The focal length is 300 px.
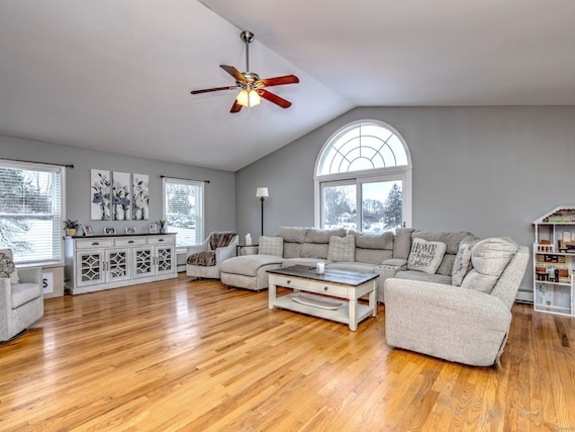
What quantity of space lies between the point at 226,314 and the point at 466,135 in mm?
4209

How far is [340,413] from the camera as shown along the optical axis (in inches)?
71.5

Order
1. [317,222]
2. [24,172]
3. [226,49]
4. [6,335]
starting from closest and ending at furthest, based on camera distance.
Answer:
[6,335] → [226,49] → [24,172] → [317,222]

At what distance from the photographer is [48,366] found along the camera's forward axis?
235 centimetres

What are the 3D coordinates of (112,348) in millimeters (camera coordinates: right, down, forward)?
(-1562, 1182, 2686)

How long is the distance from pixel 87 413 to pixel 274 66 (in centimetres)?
393

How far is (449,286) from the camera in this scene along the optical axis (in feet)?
8.31

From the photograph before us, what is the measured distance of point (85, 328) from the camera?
318 cm

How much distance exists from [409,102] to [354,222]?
221cm

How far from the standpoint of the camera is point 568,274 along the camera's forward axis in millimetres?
3756

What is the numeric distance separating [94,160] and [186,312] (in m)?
3.27

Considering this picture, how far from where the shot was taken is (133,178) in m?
5.60

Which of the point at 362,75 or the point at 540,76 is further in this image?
the point at 362,75

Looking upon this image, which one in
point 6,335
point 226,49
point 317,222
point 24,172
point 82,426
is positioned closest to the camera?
point 82,426

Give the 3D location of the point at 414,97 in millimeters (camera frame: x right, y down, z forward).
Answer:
(1833, -1706, 4441)

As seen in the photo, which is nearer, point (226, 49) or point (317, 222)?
point (226, 49)

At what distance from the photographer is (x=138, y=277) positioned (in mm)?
5260

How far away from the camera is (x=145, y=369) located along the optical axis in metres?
2.31

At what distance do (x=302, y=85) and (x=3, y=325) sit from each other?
14.5ft

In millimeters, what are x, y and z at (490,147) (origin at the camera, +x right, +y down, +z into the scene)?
(2869, -972, 4378)

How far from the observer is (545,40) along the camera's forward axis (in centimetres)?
236

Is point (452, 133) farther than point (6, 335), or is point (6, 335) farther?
point (452, 133)

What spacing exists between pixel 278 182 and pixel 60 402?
532 cm
